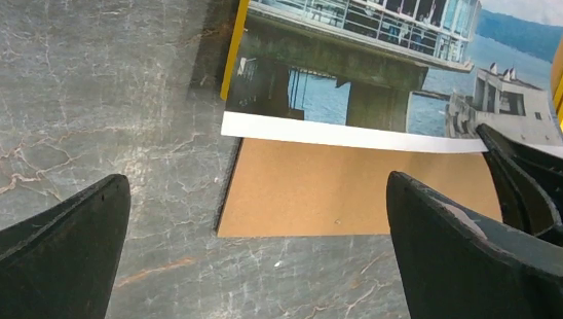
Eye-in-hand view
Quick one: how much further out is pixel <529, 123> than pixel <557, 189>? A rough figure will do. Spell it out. Eight centimetres.
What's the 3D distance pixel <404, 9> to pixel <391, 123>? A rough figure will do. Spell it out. Nine centimetres.
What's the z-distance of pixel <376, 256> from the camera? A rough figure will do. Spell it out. Forty-five centimetres.
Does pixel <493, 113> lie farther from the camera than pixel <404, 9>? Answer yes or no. Yes.
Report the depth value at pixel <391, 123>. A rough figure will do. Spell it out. Thirty-five centimetres.
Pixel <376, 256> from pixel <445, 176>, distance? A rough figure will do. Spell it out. Eleven centimetres.
